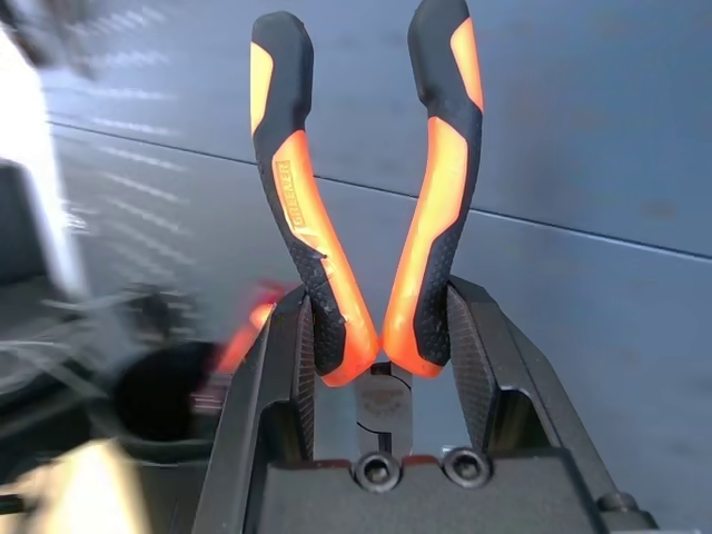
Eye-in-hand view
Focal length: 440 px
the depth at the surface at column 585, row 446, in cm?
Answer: Approx. 6.8 centimetres
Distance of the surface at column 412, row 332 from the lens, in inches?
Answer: Approx. 4.2 inches
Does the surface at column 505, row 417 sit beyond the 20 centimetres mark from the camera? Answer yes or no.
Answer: No
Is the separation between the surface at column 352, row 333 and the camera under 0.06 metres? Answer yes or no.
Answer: No
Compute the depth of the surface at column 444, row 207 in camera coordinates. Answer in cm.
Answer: Approx. 10.2 centimetres
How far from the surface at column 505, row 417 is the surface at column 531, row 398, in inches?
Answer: Approx. 0.3 inches
